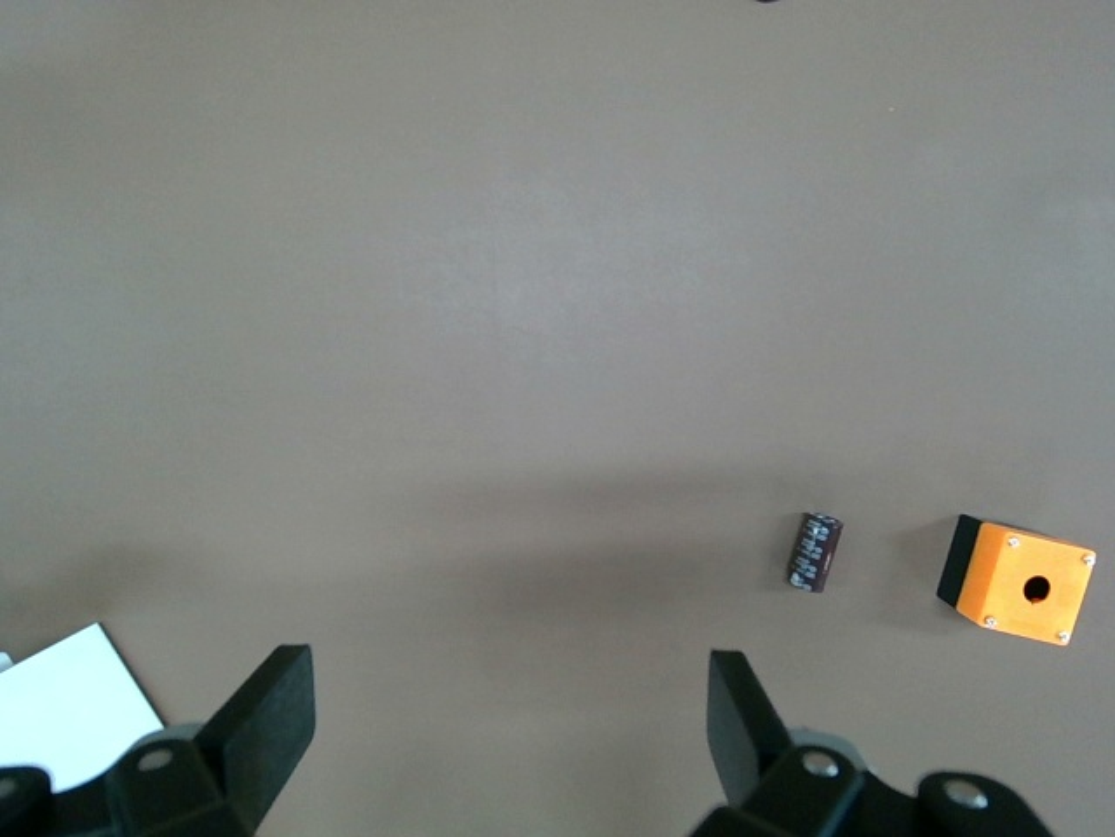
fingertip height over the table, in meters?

0.413 metres

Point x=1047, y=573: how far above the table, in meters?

0.056 metres

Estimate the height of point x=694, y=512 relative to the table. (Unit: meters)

0.000 metres

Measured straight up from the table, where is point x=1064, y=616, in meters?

0.056 metres

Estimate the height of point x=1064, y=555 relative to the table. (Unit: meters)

0.054 metres

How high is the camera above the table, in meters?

0.569 metres

